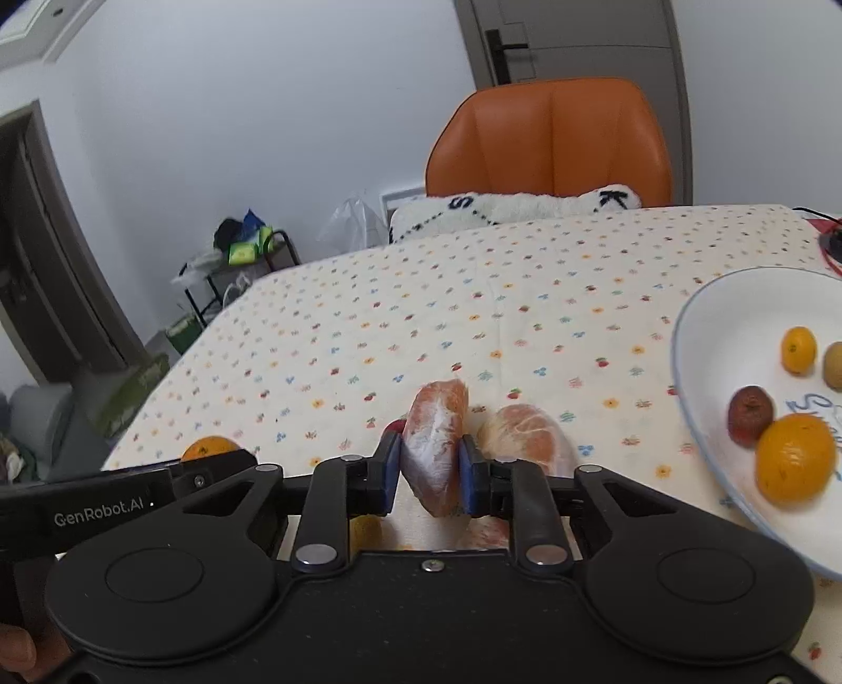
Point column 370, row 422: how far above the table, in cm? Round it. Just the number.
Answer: 0
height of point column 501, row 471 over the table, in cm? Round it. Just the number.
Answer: 7
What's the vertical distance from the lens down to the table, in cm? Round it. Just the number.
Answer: 15
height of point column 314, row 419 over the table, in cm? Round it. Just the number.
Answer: 0
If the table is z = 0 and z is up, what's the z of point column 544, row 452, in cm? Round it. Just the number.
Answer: 2
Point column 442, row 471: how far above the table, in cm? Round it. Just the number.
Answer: 5
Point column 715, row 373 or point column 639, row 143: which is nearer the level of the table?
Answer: point column 715, row 373
